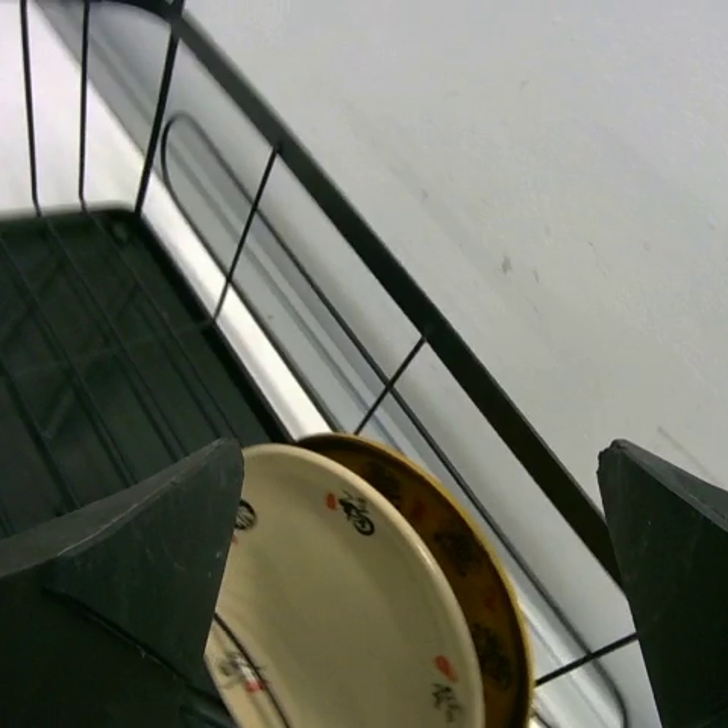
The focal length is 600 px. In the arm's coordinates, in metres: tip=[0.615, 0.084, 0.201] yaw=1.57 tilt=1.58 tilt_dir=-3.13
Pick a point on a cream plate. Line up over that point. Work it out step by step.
Cream plate: at (337, 598)
Spot straight below the gripper: (273, 642)
Gap right in the image: about 0.013 m
Gap up in the image: about 0.005 m
Image right, in the arm's axes = (cos(yaw), sin(yaw)) = (cos(1.57), sin(1.57)) = (0.001, 1.000)
Image up, in the arm's axes = (-sin(yaw), cos(yaw)) = (-1.000, 0.001)
Move = gap right * image right + gap up * image up = 0.013 * (0.001, 1.000) + 0.005 * (-1.000, 0.001) = (-0.005, 0.013) m
Target = tip + move = (0.615, 0.084) + (-0.005, 0.013) = (0.610, 0.097) m
Distance to move = sqrt((-0.005)^2 + 0.013^2) = 0.014 m
Lined up before moving (within 0.02 m)? 0.014 < 0.02, so yes
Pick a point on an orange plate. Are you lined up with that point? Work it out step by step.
Orange plate: at (439, 519)
Spot straight below the gripper: (273, 642)
Gap right in the image: about 0.031 m
Gap up in the image: about 0.016 m
Image right, in the arm's axes = (cos(yaw), sin(yaw)) = (cos(1.57), sin(1.57)) = (0.001, 1.000)
Image up, in the arm's axes = (-sin(yaw), cos(yaw)) = (-1.000, 0.001)
Move = gap right * image right + gap up * image up = 0.031 * (0.001, 1.000) + 0.016 * (-1.000, 0.001) = (-0.016, 0.031) m
Target = tip + move = (0.615, 0.084) + (-0.016, 0.031) = (0.599, 0.115) m
Distance to move = sqrt((-0.016)^2 + 0.031^2) = 0.035 m
Lined up (within 0.02 m)? 0.035 >= 0.02, so no
